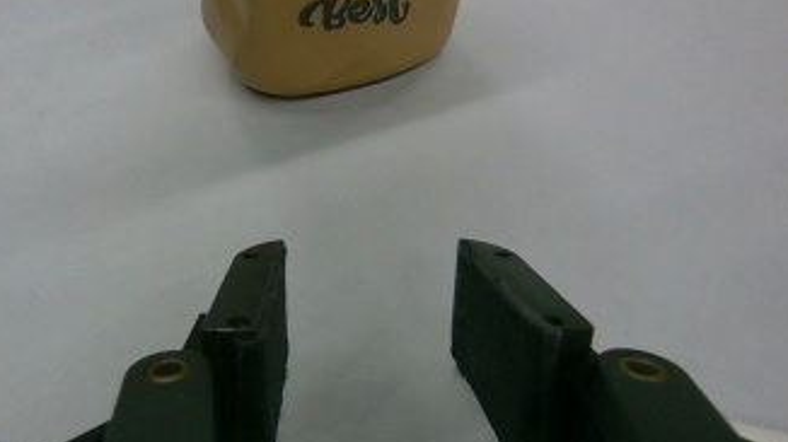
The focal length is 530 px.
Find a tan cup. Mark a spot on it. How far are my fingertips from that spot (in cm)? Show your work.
Where the fingertips would meet: pixel (372, 281), depth ≈ 11.4 cm
Tan cup: pixel (322, 22), depth ≈ 14.7 cm
Ahead = object depth - fingertip depth = 14.7 - 11.4 = 3.3 cm
Right of the fingertips ≈ -1.1 cm
Down from the fingertips ≈ -7.1 cm
Total distance = sqrt(ahead^2 + right^2 + down^2) = sqrt(3.3^2 + (-1.1)^2 + (-7.1)^2) = 7.9 cm
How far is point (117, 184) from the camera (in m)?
0.161
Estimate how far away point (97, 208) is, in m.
0.157
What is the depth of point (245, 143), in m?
0.168
